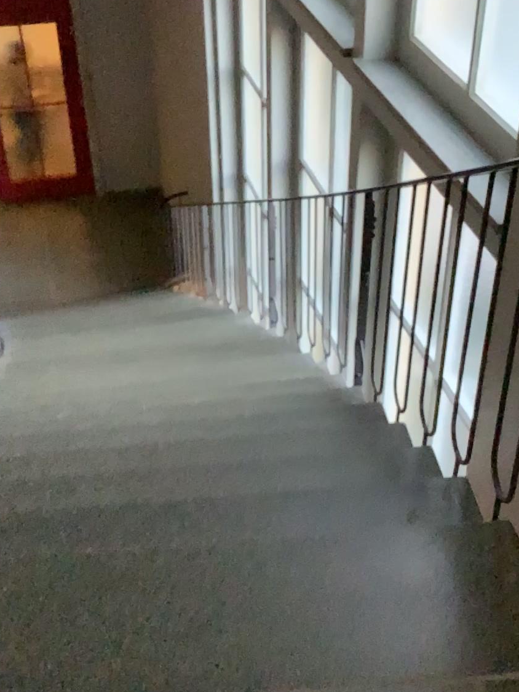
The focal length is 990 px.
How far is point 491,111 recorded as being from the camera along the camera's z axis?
3.45 m

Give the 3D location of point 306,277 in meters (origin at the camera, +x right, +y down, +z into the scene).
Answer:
(0.23, -0.34, 4.83)

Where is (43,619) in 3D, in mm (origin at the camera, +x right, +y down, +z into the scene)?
(-402, 508, 1861)

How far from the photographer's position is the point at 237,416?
3.48m

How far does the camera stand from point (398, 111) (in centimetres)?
392

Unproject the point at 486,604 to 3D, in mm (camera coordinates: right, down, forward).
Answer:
(434, 495, 1871)

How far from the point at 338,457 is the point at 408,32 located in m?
1.99

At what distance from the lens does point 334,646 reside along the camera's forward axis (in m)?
1.79

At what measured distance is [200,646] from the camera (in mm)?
1800

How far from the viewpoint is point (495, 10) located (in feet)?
11.0

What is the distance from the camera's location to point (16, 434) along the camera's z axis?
3386mm

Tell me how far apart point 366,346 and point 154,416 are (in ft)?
2.70

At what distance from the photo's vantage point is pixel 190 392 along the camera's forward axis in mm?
4001

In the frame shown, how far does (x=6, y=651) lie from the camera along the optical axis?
1798 mm
